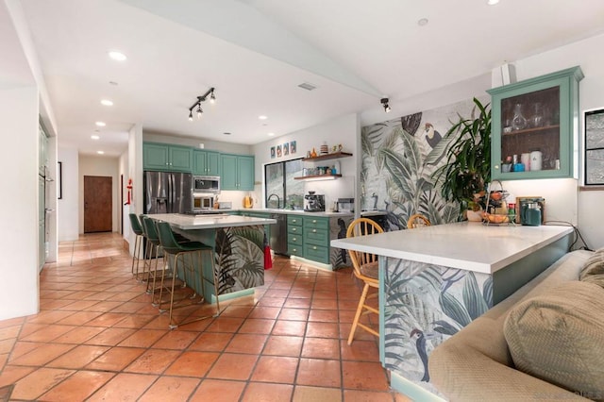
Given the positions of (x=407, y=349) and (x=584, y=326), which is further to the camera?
(x=407, y=349)

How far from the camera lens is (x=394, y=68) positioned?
3301 millimetres

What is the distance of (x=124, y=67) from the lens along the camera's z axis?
9.91 feet

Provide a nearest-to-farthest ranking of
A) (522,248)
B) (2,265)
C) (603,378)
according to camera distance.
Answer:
(603,378)
(522,248)
(2,265)

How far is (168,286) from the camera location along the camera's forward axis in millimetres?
3719

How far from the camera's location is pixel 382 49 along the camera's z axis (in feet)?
9.91

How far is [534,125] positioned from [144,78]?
13.2 ft

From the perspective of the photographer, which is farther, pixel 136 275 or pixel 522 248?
pixel 136 275

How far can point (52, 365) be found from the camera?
197 cm

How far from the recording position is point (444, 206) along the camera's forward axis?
13.5 feet

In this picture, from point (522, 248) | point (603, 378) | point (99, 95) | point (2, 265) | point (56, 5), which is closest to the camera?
point (603, 378)

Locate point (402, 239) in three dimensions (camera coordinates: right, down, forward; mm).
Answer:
(612, 233, 1733)

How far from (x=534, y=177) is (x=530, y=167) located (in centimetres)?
10

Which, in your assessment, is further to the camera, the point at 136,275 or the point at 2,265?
the point at 136,275

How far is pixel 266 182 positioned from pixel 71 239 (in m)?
5.65

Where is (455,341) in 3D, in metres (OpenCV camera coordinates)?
(0.45, 0.41, 0.83)

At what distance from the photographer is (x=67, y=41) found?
2557 mm

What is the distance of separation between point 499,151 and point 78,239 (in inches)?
382

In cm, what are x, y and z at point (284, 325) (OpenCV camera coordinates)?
(-16, 113, 258)

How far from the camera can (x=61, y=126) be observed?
18.0ft

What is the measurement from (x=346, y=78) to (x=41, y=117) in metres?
4.34

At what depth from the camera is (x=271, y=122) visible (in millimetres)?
5250

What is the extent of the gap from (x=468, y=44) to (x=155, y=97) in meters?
3.82
